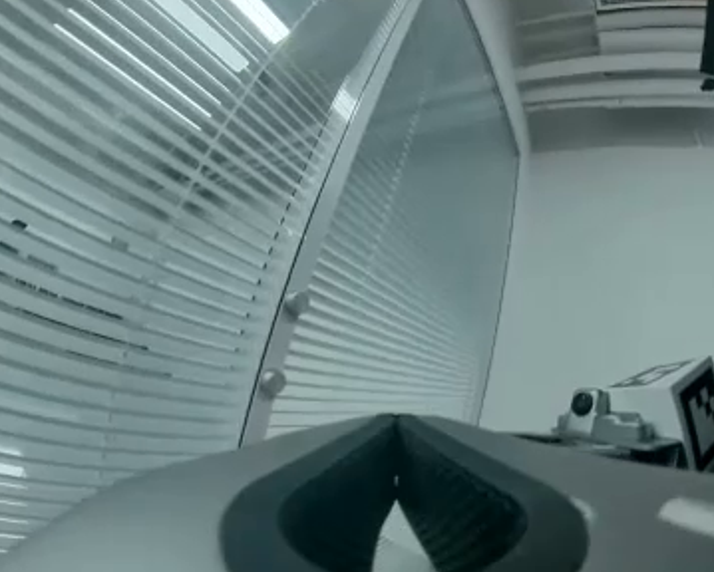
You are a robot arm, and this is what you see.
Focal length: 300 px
Seen from the camera, the point at (201, 285) lies at a depth of 0.27 m.
Seen from the camera, the point at (563, 118) lies at a depth of 1.18 m.
Seen from the camera, the knobs at (291, 302) lies at a depth of 0.31 m.
Seen from the camera, the point at (623, 273) lies at a depth of 0.82 m.
Seen from the camera, the point at (430, 74) lies at a depth of 0.52 m.
Seen from the camera, the point at (295, 165) lies at a depth of 0.32 m.
The range from the camera to the point at (623, 213) is 0.89 m.
The z-distance from the camera to the point at (450, 306) is 0.64 m.
